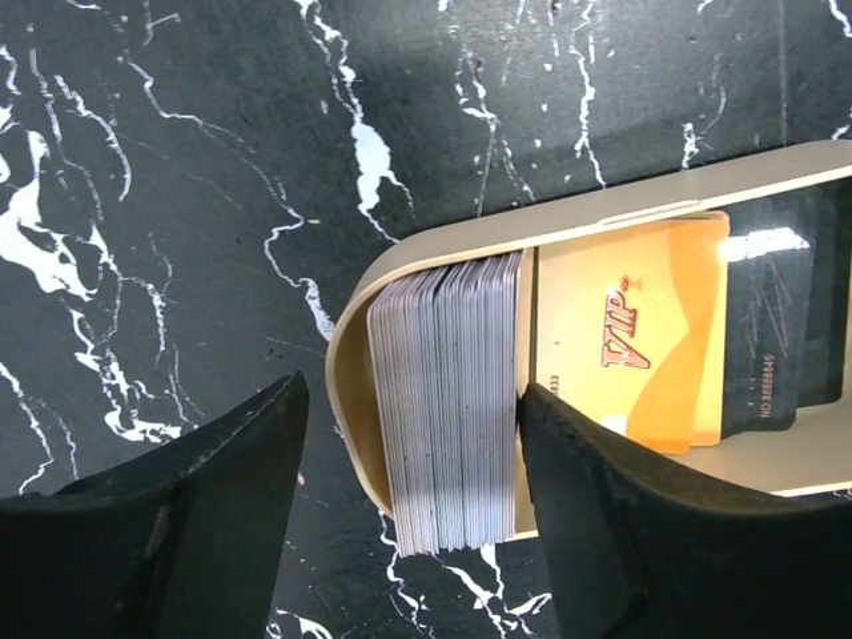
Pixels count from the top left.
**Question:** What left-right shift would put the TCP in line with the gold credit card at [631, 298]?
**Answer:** right 2.8 in

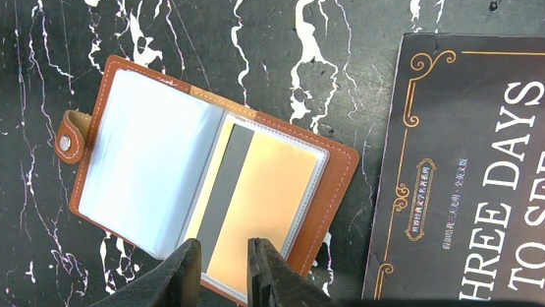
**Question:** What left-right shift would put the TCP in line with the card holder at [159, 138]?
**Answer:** left 1.5 in

